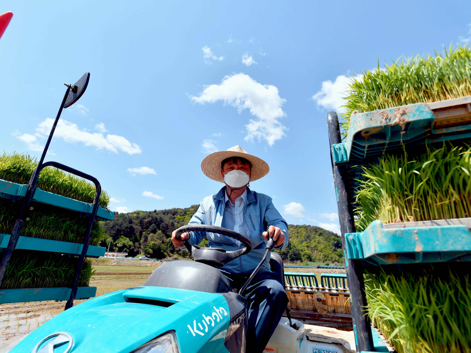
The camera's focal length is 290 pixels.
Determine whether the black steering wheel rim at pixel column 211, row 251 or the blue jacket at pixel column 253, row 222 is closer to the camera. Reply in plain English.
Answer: Pretty sure it's the black steering wheel rim.
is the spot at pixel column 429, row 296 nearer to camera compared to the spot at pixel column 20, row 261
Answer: yes
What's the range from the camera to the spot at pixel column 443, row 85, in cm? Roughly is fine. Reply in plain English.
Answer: 81cm from the camera.
